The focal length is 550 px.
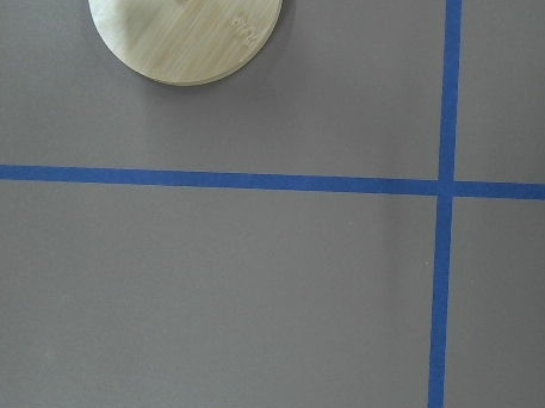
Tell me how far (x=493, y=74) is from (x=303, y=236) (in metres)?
0.16

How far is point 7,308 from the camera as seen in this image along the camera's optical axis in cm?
39.2

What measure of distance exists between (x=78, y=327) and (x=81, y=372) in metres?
0.03

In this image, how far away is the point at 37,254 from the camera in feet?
1.28

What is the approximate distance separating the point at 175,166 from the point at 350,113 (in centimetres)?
12.1

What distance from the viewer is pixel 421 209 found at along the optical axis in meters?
0.35

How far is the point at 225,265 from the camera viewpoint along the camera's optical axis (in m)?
0.37

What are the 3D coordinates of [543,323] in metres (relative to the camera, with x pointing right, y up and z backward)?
(0.172, -0.076, -0.338)

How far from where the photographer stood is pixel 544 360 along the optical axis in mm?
337

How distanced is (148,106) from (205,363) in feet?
0.58

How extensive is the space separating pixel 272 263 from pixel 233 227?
35 mm

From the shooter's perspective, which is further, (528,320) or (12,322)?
(12,322)

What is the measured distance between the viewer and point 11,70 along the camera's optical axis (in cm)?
39.8

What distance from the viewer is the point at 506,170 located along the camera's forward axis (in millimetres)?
346

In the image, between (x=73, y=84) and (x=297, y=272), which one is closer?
(x=297, y=272)

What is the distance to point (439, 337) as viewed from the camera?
348 millimetres

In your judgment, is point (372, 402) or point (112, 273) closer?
point (372, 402)

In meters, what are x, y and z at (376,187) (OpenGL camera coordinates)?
(0.067, 0.011, -0.358)

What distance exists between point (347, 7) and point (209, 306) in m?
0.22

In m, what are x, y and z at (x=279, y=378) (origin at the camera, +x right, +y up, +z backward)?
(0.005, -0.116, -0.362)

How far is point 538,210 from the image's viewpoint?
34.2 centimetres
